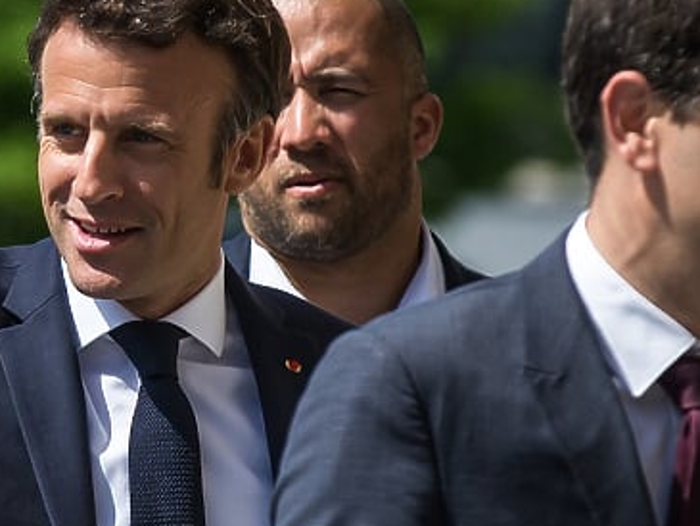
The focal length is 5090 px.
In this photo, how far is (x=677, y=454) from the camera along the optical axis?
20.1 ft

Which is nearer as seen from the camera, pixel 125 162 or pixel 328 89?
pixel 125 162

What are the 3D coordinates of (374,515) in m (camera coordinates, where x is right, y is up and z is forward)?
(0.03, -0.29, 5.87)

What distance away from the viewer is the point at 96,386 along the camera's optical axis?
7.15 m

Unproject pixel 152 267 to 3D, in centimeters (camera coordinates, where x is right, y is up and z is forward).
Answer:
(-27, -1, 706)

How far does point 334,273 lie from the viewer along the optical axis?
951cm

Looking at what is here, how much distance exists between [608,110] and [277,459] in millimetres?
1099

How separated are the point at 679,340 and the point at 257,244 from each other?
3404mm

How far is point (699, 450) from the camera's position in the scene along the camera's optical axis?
6.11 m

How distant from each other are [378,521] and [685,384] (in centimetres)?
51

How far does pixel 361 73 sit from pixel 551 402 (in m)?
3.67

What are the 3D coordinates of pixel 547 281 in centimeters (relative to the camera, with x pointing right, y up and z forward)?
(24, -2, 621)

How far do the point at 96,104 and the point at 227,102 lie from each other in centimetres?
31

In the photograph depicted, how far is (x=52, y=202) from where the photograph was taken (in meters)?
7.05

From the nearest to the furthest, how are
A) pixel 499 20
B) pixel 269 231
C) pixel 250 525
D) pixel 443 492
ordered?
pixel 443 492, pixel 250 525, pixel 269 231, pixel 499 20

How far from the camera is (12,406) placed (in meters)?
6.93

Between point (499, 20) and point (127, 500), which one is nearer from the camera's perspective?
point (127, 500)

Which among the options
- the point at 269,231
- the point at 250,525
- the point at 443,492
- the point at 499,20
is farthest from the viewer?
the point at 499,20

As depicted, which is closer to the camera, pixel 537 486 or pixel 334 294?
pixel 537 486

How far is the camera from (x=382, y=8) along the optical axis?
385 inches

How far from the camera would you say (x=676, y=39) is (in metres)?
6.13

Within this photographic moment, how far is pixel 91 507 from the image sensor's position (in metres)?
6.80

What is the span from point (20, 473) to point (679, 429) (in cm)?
108
